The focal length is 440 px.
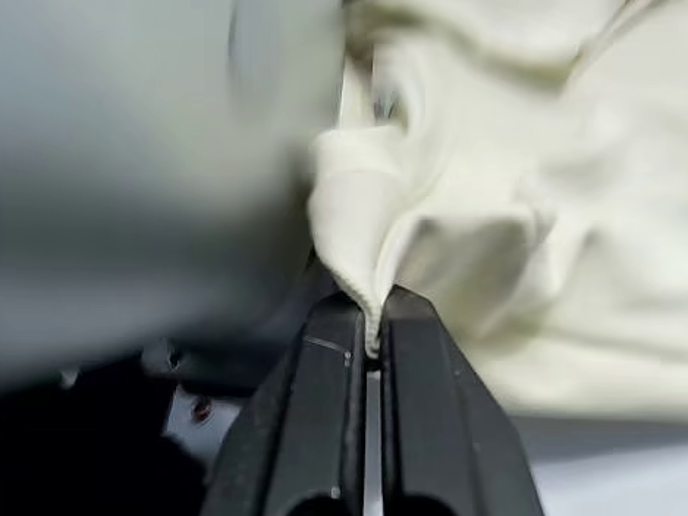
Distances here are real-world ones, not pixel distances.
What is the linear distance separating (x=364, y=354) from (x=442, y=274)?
0.114 feet

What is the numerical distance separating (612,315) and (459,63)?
0.108m

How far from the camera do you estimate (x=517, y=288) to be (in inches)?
4.12

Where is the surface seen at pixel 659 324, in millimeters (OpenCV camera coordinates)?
(86, 18, 115)

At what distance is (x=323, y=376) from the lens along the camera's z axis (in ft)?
0.214

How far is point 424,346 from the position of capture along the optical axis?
6.9cm

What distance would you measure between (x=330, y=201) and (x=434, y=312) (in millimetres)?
30

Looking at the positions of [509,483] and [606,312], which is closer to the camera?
[509,483]

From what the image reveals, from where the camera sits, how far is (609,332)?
0.113 m

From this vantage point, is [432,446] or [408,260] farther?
[408,260]

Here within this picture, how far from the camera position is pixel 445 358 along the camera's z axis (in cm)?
6.7

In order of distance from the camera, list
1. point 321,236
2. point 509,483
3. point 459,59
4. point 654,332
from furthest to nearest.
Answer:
point 459,59 > point 654,332 > point 321,236 > point 509,483

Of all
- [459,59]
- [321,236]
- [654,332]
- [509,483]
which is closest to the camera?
[509,483]

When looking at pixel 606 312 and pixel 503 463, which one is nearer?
pixel 503 463

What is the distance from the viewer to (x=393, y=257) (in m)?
0.086

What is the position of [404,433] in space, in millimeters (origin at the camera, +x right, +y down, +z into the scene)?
(8, 23, 58)

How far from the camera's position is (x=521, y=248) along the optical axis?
10.2cm

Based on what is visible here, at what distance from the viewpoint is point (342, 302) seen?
8.2cm

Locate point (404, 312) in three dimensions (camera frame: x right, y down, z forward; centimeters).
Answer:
(1.1, 1.0, 7.7)

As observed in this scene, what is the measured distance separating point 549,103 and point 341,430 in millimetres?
144

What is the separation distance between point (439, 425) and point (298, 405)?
0.064 feet

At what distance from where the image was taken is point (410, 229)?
0.092m

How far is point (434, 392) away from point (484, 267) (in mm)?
47
